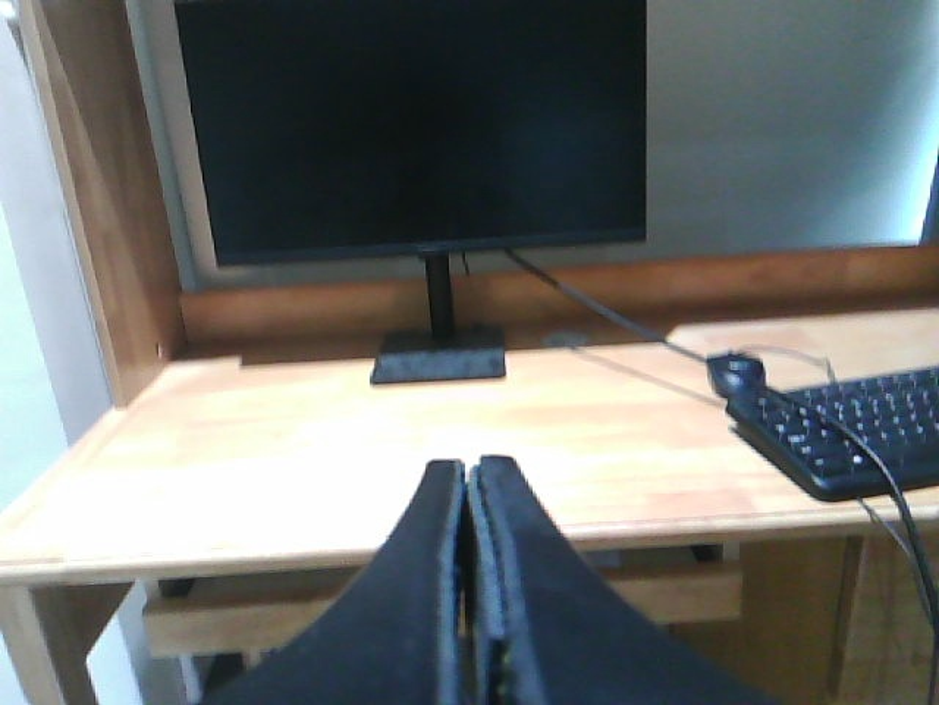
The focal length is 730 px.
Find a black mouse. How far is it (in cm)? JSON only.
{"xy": [734, 370], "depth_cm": 81.8}
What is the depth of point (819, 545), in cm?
68.5
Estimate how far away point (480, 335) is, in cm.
103.9
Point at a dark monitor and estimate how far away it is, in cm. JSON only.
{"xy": [411, 127], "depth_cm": 86.7}
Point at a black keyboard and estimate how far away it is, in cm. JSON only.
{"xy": [854, 423], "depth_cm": 68.3}
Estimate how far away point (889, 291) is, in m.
1.103
